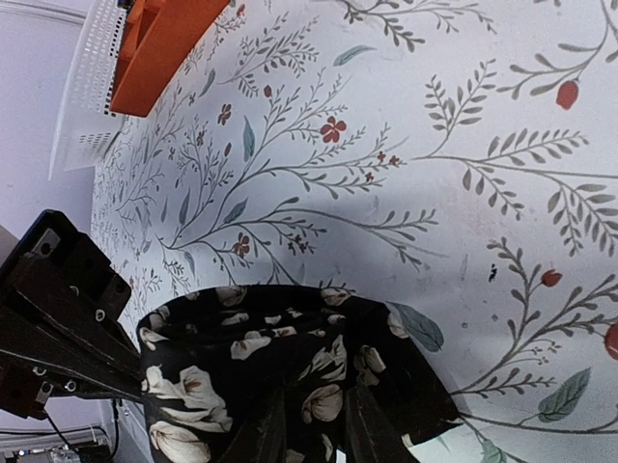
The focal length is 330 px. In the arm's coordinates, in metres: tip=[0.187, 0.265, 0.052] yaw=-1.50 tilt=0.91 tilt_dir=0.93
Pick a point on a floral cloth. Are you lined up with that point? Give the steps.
Floral cloth: pixel (222, 346)
Where the gripper would land if lowered straight down: (315, 397)
Gap right in the picture ≈ -0.005 m
Gap up in the picture ≈ 0.020 m
Picture right, in the arm's axes = (cos(yaw), sin(yaw)) = (cos(-1.50), sin(-1.50)) = (0.071, -0.997)
Picture up, in the arm's axes = (-sin(yaw), cos(yaw)) = (0.997, 0.071)
Move = gap right · picture right + gap up · picture up = -0.005 · (0.071, -0.997) + 0.020 · (0.997, 0.071) = (0.020, 0.006) m
Target = tip + move = (0.187, 0.265) + (0.020, 0.006) = (0.207, 0.271) m
Distance to move = √(0.020² + 0.006²) = 0.021 m
Lined up (within 0.02 m)? 0.021 ≥ 0.02, so no
